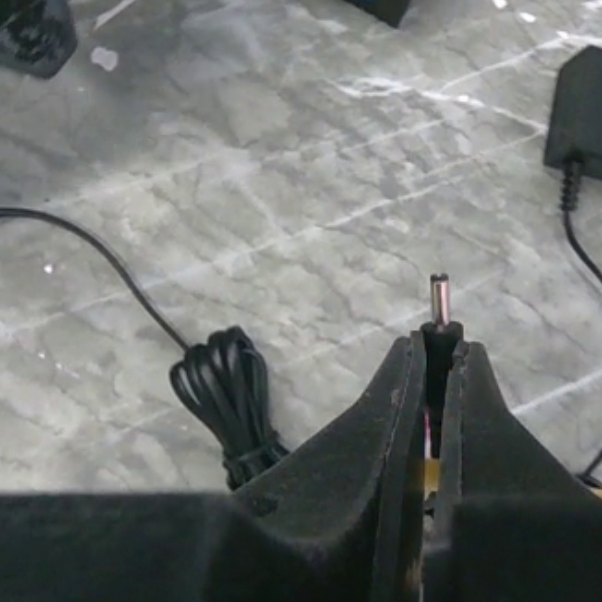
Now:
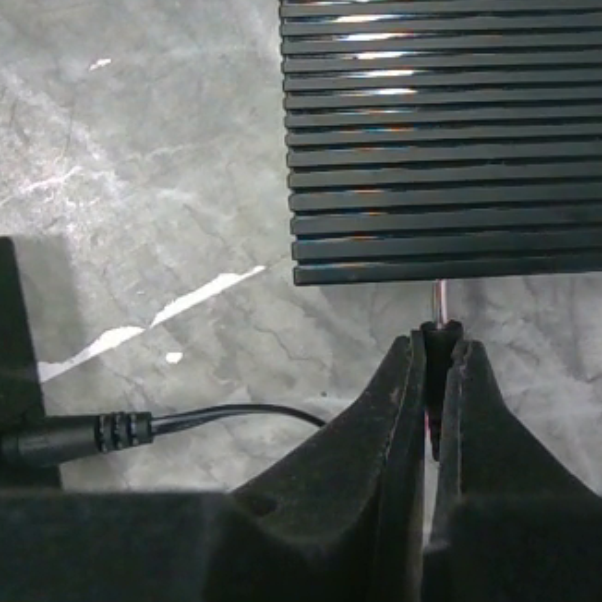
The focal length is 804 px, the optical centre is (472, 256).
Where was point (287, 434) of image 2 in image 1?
[27, 238]
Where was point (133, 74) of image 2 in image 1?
out of view
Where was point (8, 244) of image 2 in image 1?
out of view
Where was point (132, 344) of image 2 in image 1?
out of view
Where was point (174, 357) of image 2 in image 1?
out of view
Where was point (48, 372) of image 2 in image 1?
out of view
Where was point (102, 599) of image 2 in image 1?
on the gripper
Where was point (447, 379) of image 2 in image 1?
on the gripper
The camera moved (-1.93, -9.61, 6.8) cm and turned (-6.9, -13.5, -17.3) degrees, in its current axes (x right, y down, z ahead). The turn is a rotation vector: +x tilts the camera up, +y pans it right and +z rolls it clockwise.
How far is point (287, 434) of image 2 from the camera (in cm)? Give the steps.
In image 1: (27, 238)
Lens distortion: small
With the camera's turn undone = (27, 238) rotated by (6.9, 13.5, 17.3) degrees = (278, 52)
Parallax in y = 52 - 434 = -382 px
Pixels from centre = 52 - 256 = -204 px
Depth = (focal length × move down - pixels from centre × move ahead) / parallax = (804 × (-9.61) - (-204) × 6.8) / (-382) = (-7726.44 - (-1387.2)) / (-382) = -6339.24 / (-382) = 16.6 cm
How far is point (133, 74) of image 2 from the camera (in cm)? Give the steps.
In image 1: out of view, so can't triangulate
Depth ≈ 15.5 cm
